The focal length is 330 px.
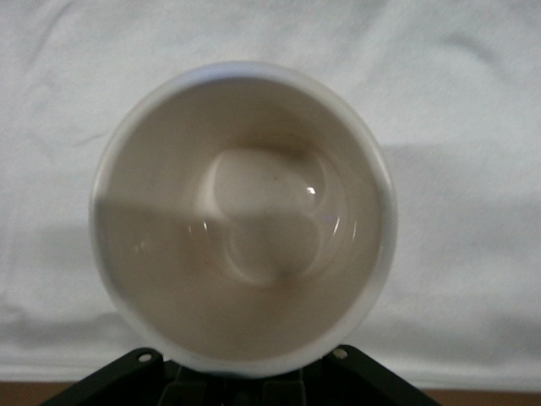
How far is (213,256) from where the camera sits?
0.18m

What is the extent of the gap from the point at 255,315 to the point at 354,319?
0.05 meters

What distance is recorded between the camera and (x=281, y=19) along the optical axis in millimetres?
218

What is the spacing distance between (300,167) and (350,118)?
0.04m

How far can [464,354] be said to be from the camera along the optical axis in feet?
0.66

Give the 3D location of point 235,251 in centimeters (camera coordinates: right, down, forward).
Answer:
(-2.1, 2.7, 18.6)

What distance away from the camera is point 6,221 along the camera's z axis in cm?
24.4

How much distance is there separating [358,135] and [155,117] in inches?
4.44

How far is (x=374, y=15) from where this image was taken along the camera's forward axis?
0.21 meters

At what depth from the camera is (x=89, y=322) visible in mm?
232

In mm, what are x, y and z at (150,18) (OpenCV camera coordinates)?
(-86, -132, 229)

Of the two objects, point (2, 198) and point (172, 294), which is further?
point (2, 198)

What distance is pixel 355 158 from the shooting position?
6.96 inches

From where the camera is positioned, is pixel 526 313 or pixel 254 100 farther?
pixel 526 313

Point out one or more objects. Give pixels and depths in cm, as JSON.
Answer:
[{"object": "mug", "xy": [244, 211], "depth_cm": 18.4}]

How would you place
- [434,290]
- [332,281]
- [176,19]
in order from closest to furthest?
[332,281] < [434,290] < [176,19]

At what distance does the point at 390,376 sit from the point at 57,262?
23.8 centimetres

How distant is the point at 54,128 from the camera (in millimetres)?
239
